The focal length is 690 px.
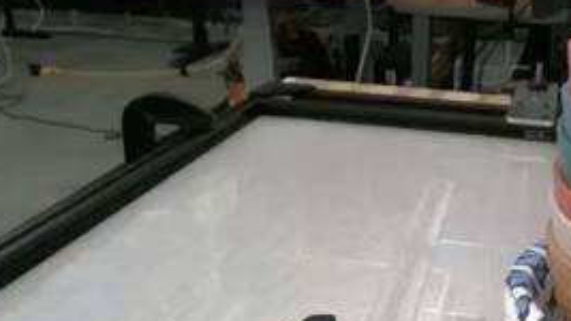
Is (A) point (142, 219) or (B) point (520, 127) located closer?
(A) point (142, 219)

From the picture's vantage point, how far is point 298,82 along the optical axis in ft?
3.088

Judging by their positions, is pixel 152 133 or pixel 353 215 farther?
pixel 152 133

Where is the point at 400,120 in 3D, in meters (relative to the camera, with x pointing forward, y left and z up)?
(0.803, -0.134, 0.046)

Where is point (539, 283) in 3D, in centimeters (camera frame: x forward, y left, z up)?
(33.4, -12.9, -6.2)

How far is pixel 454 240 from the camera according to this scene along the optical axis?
0.522 m

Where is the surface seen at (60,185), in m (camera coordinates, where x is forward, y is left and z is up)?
(3.281, 0.948, -0.117)

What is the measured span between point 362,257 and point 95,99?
169.61 inches

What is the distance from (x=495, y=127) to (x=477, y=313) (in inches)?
14.71

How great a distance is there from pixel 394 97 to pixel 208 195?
334mm

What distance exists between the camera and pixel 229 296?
465mm

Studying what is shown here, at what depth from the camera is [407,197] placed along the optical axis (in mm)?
605

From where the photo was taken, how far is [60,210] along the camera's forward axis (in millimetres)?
573

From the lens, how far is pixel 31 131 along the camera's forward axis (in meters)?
4.022

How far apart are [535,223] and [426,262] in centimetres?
11.6

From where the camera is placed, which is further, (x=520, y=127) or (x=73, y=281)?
(x=520, y=127)

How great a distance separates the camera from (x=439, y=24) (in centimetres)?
229.5

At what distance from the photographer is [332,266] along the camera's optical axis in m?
0.496

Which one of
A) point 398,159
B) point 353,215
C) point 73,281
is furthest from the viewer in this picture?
point 398,159

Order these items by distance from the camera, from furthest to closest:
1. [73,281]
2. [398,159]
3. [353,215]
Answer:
[398,159] → [353,215] → [73,281]

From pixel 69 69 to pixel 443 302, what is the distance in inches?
195.83

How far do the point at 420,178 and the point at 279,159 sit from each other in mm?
148

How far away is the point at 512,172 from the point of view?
658 mm
